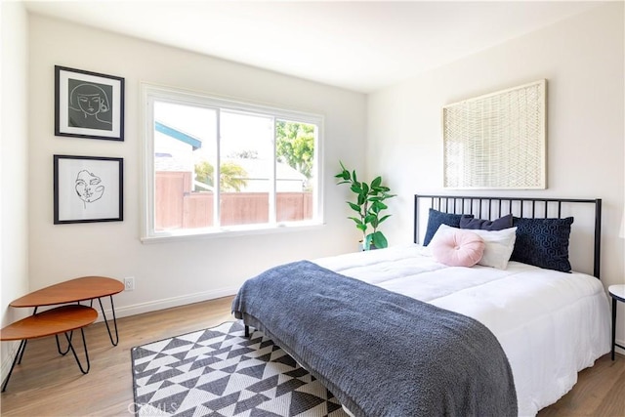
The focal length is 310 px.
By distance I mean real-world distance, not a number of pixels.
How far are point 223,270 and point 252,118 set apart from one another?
1730 mm

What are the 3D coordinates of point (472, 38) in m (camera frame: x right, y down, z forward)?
(1.42, -1.51, 2.79)

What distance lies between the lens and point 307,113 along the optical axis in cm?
387

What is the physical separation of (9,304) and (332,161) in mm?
3313

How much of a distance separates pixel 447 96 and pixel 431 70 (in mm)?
395

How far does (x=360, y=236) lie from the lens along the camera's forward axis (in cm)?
450

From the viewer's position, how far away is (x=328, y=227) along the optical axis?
416 cm

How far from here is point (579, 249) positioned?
8.03 ft

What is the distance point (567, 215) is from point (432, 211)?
3.59 ft

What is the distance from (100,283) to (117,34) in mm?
2136

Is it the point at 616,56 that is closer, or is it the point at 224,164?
the point at 616,56

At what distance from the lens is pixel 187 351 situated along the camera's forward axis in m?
2.24

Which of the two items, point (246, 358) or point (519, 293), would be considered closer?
point (519, 293)

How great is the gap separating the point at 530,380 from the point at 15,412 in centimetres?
260

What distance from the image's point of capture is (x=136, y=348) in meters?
2.29

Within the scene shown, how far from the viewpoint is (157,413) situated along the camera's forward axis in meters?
1.61

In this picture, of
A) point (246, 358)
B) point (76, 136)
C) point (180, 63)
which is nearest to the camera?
point (246, 358)

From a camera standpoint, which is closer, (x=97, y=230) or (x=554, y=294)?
(x=554, y=294)

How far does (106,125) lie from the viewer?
8.89ft

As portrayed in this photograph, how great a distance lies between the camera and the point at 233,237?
135 inches

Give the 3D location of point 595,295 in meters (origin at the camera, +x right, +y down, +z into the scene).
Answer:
(1.90, 0.58, 2.10)

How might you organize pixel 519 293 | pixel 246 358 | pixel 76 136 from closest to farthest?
pixel 519 293 → pixel 246 358 → pixel 76 136

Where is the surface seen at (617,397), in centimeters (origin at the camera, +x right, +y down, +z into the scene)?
(170, 106, 174)
